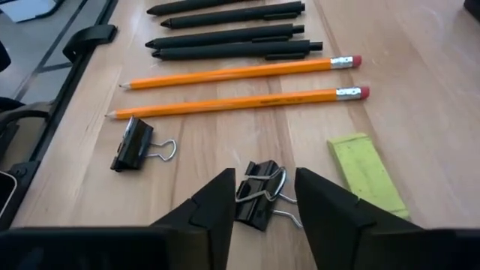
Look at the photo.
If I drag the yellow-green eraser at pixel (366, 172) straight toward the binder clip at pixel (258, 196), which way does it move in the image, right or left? Left
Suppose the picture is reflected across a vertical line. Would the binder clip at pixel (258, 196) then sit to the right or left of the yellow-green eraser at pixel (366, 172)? Right
